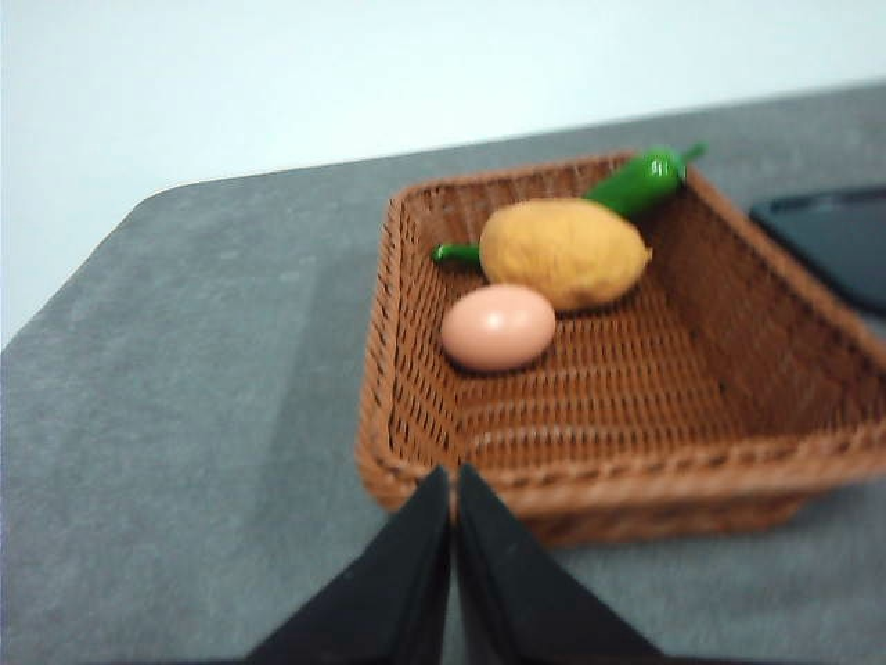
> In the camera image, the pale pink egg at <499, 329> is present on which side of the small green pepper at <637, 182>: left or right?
left
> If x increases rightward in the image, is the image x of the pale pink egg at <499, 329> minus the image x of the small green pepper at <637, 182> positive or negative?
negative
